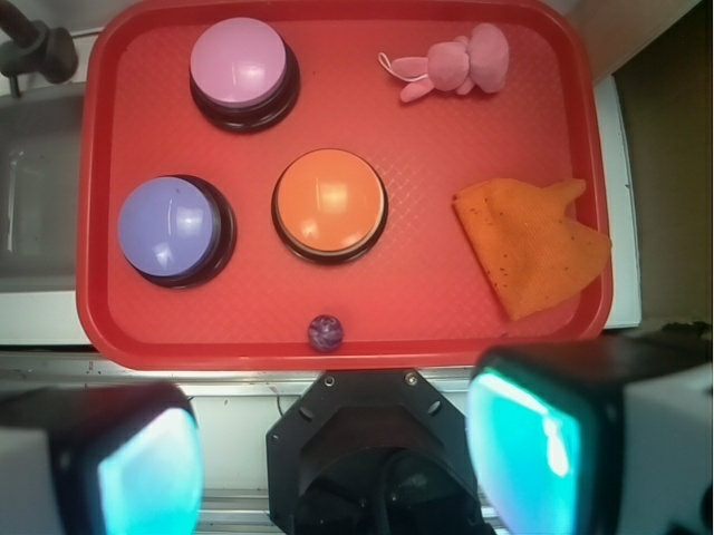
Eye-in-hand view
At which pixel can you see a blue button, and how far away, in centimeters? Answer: column 172, row 227, 25.0 centimetres
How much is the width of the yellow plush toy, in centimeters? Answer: No yellow plush toy in view, so I can't say.
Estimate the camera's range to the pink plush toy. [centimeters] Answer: I'd estimate 25.8 centimetres.
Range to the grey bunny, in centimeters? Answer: I'd need a view that shows the grey bunny, and this one doesn't.
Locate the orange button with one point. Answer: column 329, row 206
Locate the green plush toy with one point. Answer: No green plush toy in view, so I can't say.
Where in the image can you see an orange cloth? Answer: column 532, row 244
